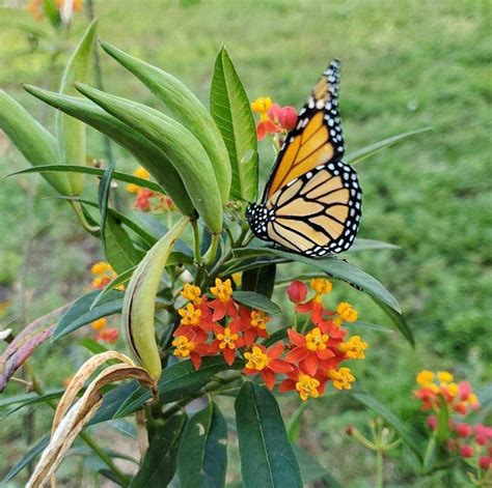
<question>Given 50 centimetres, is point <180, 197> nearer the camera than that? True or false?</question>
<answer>True</answer>
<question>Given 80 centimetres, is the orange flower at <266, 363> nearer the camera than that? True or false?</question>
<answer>True</answer>
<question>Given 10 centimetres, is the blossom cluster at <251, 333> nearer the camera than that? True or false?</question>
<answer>False</answer>
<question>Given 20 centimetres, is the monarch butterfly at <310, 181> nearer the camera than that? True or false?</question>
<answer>False</answer>
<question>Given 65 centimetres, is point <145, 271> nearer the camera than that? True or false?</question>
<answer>True</answer>
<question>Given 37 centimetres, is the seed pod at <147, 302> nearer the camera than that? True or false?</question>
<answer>True</answer>
